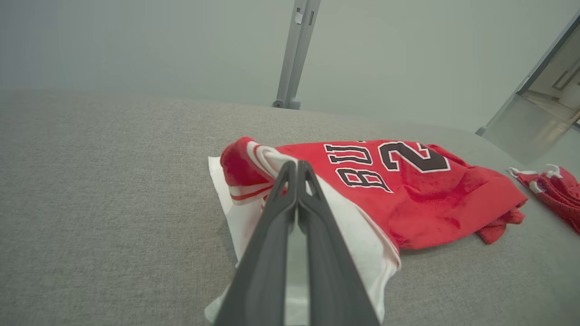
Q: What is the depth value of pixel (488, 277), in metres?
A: about 0.226 metres
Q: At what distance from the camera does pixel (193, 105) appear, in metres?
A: about 0.360 metres
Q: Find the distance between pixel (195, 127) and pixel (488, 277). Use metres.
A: about 0.389 metres
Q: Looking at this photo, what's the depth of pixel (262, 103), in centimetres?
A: about 72.5 centimetres
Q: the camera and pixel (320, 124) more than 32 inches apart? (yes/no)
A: no
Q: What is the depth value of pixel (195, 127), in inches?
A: about 11.9 inches
